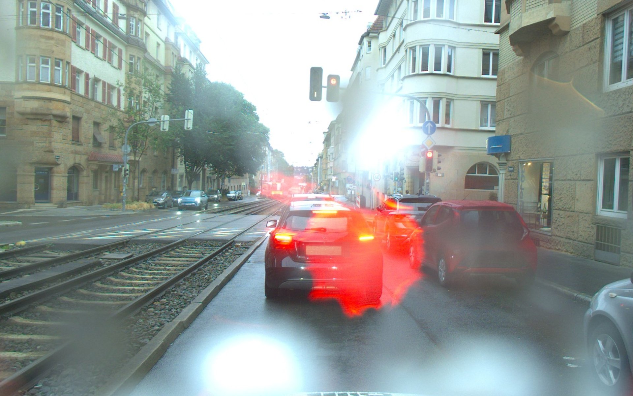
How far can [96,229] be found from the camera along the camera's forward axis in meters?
19.4

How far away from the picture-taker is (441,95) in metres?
33.9

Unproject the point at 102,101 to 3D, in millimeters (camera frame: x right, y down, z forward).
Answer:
(-17209, -6983, 41760)

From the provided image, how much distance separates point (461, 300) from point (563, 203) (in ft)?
25.1

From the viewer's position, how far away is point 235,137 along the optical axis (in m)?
58.3

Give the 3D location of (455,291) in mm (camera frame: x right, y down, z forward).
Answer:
(2241, 1549, 8946)

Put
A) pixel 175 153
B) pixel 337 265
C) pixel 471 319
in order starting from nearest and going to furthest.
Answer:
pixel 337 265
pixel 471 319
pixel 175 153

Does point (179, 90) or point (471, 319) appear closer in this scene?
point (471, 319)

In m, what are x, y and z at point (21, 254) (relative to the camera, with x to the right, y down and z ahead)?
(-7.16, 1.36, 12.69)

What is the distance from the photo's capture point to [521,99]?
17.3 meters

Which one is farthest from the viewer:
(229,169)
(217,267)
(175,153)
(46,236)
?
(229,169)

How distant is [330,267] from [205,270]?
403 centimetres

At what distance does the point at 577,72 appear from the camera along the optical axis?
45.0 feet

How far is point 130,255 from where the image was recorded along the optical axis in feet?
41.7

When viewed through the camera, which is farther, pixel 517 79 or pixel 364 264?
pixel 517 79

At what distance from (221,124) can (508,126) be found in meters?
42.2

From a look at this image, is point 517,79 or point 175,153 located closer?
point 517,79

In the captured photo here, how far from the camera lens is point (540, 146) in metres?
15.9

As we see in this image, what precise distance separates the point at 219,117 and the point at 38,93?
81.2ft

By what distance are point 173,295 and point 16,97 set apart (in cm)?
3121

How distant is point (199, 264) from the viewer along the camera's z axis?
1131 centimetres

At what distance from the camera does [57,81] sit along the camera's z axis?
3405cm

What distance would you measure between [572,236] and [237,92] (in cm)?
6697
